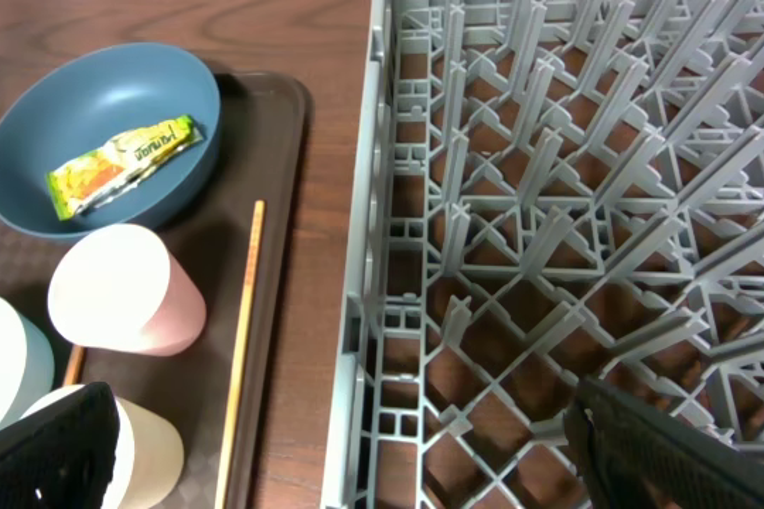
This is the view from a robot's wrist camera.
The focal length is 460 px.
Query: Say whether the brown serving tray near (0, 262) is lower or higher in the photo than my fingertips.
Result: In the photo, the brown serving tray near (0, 262) appears higher than the fingertips.
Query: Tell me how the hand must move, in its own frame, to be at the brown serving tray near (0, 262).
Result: In the end effector's own frame, reaching the brown serving tray near (0, 262) takes a move of 29.0 cm to the left, 10.0 cm down and 28.0 cm forward.
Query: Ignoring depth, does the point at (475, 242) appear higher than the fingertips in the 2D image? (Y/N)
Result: Y.
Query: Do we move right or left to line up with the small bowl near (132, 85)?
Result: Left, that's it.
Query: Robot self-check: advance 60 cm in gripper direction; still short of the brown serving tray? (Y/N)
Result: N.
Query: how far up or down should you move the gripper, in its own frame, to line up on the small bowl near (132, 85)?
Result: You need 3.6 cm up.
